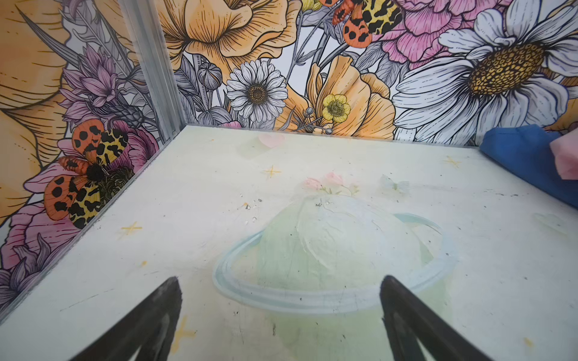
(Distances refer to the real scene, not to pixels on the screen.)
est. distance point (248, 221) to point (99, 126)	26.8 centimetres
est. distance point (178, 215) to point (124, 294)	9.0 centimetres
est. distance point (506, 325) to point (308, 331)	17.7 centimetres
